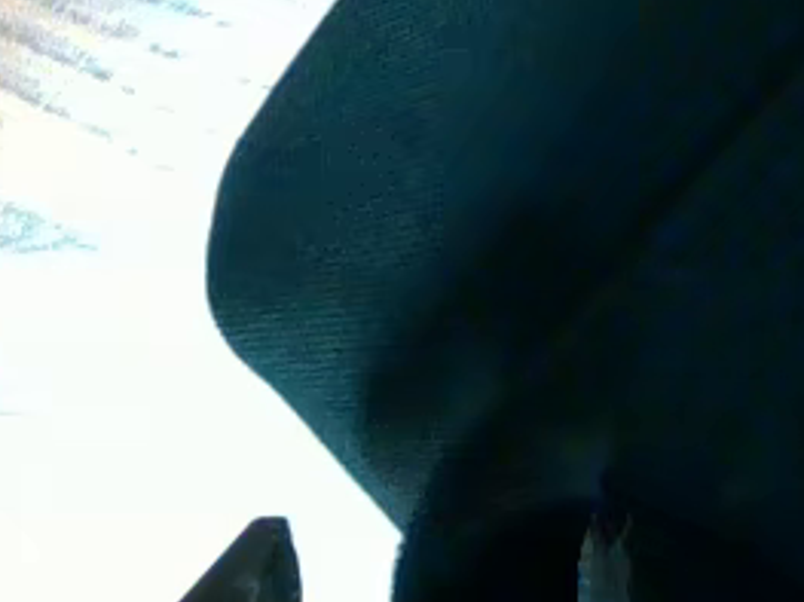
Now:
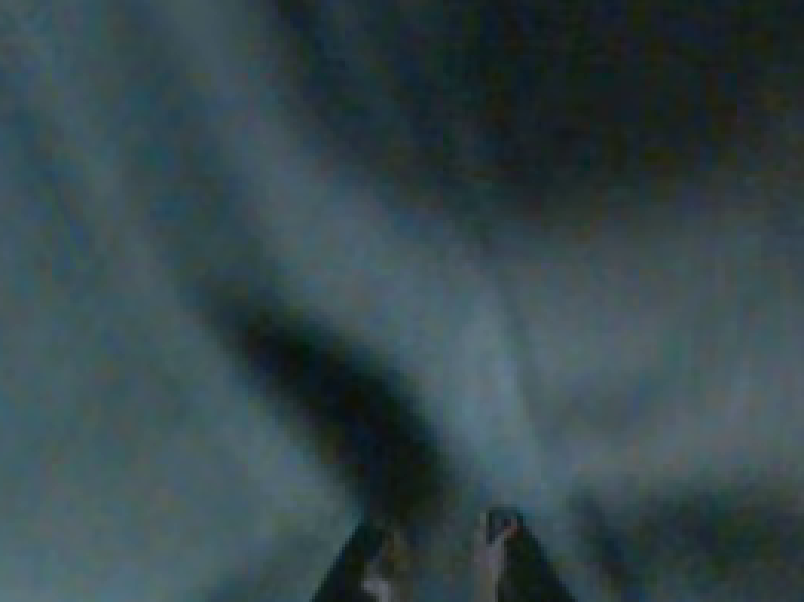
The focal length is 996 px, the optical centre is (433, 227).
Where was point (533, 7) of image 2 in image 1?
out of view
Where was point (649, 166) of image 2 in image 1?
out of view
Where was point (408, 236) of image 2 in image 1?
out of view
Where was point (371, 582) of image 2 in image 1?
on the gripper
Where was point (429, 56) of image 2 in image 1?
out of view
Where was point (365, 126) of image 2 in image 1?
out of view
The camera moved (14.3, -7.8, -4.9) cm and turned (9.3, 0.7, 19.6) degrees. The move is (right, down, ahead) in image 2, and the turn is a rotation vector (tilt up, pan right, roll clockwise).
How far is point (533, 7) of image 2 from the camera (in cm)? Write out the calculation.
Same point in image 1: out of view, so can't triangulate
Depth ~ 17.0 cm
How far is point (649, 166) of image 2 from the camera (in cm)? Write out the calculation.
Same point in image 1: out of view, so can't triangulate
Depth ~ 17.2 cm
